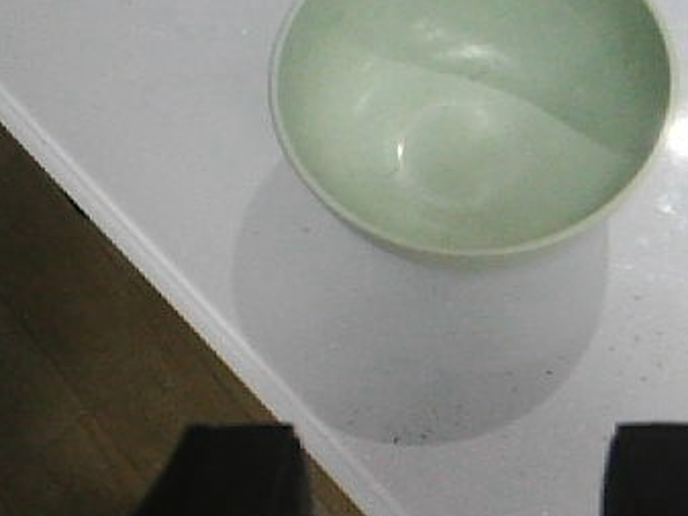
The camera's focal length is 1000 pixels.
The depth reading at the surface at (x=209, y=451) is 10.6 cm.
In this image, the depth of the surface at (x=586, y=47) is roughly 35.7 cm.
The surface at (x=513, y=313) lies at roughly 35.8 cm from the camera.
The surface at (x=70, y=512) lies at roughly 122.3 cm from the camera.
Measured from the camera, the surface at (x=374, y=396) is 35.2 cm away.
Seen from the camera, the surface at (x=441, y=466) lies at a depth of 34.0 cm.
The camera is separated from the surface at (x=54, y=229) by 137.2 cm.
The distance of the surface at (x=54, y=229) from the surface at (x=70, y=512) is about 37.3 cm.
